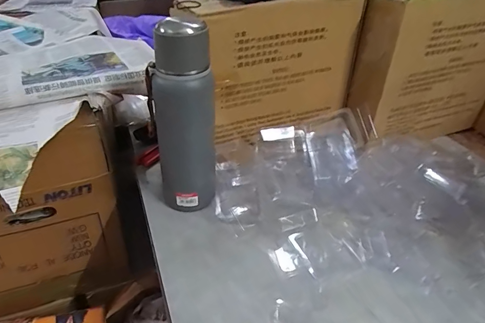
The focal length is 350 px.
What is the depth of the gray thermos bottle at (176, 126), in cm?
48.7
